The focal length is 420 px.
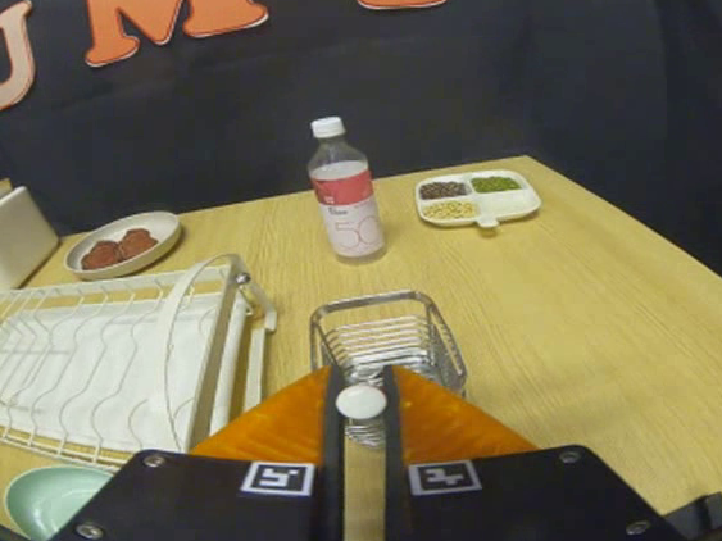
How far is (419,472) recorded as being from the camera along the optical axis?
3.10 inches

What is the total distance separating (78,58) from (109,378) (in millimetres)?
696

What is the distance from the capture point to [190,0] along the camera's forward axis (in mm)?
541

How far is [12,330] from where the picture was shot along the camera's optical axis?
0.411 m

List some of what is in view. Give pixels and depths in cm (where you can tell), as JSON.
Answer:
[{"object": "wooden table", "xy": [608, 328], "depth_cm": 30.2}, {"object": "wire basket", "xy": [402, 332]}, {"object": "white spoon", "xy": [361, 403], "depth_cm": 12.3}, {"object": "pale green plate", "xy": [48, 498]}, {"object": "clear bottle", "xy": [344, 192]}, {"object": "white dish rack", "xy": [85, 366], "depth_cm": 34.7}]

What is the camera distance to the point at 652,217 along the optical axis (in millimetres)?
849

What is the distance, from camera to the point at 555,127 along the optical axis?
74.1 cm

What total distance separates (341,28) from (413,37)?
128mm

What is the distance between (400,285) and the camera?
1.360 ft

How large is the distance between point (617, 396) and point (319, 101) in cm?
67.7

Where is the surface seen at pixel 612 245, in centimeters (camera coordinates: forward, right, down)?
(39.9, 27.3, -2.4)

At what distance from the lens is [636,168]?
79.1cm

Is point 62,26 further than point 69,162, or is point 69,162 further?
point 69,162

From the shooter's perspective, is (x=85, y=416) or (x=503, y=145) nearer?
(x=85, y=416)

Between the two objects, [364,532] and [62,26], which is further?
[62,26]

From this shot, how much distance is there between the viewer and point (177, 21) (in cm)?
56.2

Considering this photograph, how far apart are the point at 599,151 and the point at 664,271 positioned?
56.3cm

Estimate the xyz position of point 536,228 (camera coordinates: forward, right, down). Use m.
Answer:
(0.459, 0.205, -0.052)
